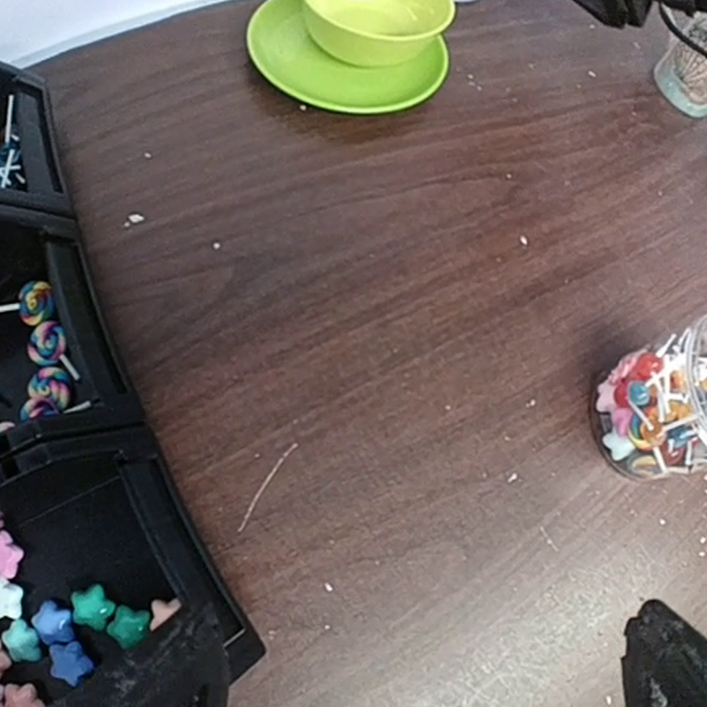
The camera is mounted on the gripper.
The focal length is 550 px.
For the jar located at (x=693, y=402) to be kept by the crop, which half of the frame should be trimmed off, right or left?
left

Splitting the image down the middle, would the right piece hold more or less of the black three-part bin located at (x=72, y=478) than the left piece?
less

Which image direction, left or right, takes a centred tool toward the jar?
right

